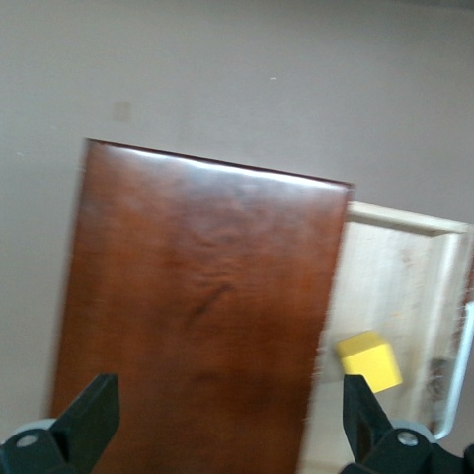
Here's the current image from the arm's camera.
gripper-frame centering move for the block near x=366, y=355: 5.1 in right, then 3.2 in down.
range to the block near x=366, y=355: 16.1 in.
